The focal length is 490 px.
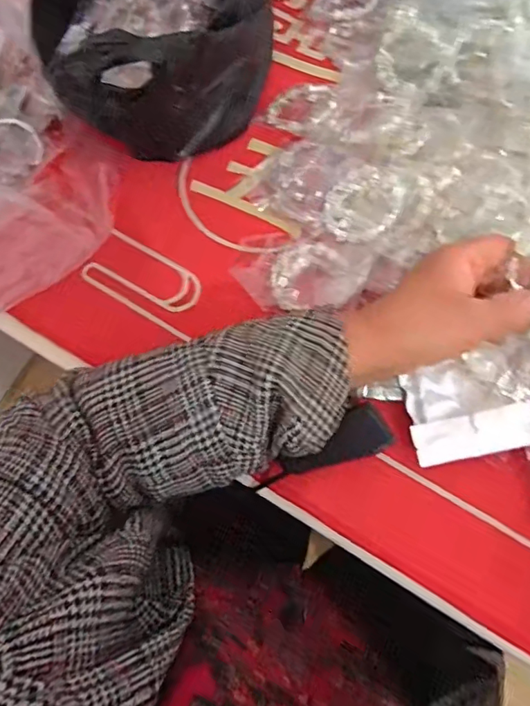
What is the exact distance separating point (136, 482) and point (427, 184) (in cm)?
28.9

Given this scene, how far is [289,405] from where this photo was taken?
0.925 feet

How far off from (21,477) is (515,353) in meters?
0.31

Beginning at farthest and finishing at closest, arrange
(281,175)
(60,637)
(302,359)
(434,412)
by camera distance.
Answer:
(281,175) > (434,412) > (302,359) > (60,637)

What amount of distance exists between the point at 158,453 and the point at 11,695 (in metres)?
0.14

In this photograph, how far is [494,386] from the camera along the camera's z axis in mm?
337

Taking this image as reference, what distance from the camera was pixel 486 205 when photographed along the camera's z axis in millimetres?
354

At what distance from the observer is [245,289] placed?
1.290 feet

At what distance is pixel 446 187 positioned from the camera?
0.36 meters

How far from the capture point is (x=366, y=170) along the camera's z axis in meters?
0.37

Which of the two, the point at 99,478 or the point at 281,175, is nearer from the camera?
the point at 99,478

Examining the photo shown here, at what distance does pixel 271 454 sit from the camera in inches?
12.37

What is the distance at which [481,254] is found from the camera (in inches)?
11.92

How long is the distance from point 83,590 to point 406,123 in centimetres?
38.1

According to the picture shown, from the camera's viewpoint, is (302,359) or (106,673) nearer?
(106,673)

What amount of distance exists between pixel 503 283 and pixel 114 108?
288 mm

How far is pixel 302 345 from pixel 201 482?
0.10 meters

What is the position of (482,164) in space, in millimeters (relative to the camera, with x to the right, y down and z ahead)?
(160, -141, 358)

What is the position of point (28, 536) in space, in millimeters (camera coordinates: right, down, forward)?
(-114, 86, 242)

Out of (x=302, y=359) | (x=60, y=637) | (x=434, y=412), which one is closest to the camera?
(x=60, y=637)

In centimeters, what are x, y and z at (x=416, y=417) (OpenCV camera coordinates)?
(10.1, 4.1, 34.5)

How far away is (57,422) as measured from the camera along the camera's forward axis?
0.945ft

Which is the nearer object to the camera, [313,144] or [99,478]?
[99,478]
